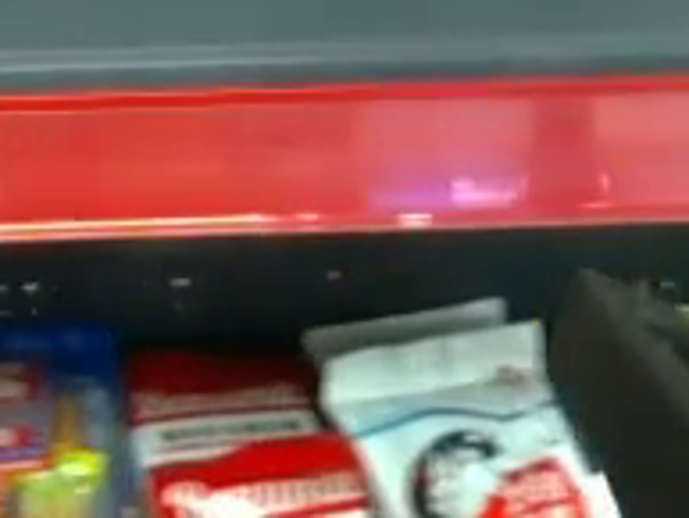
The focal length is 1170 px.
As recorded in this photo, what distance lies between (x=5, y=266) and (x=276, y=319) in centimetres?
18.8

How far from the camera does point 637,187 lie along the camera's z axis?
14.11 inches

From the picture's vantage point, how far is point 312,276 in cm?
78.8

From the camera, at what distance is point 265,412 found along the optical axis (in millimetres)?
728

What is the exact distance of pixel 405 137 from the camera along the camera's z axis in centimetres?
33.4

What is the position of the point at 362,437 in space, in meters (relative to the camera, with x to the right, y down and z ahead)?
(0.009, 0.104, 0.701)

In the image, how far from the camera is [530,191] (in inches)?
13.74

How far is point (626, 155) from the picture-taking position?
0.354m

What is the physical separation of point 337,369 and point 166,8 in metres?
0.403

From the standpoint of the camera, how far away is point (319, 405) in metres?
0.737

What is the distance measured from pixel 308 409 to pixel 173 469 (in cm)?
10.1

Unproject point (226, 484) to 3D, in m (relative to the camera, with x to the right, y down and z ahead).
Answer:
(-0.065, 0.127, 0.662)

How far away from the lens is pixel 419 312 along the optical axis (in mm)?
828

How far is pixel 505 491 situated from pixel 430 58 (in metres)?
0.414

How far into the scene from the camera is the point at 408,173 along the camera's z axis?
337mm

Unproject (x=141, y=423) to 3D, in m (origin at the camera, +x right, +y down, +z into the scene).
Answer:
(-0.124, 0.103, 0.724)

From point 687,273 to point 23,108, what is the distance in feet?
2.124
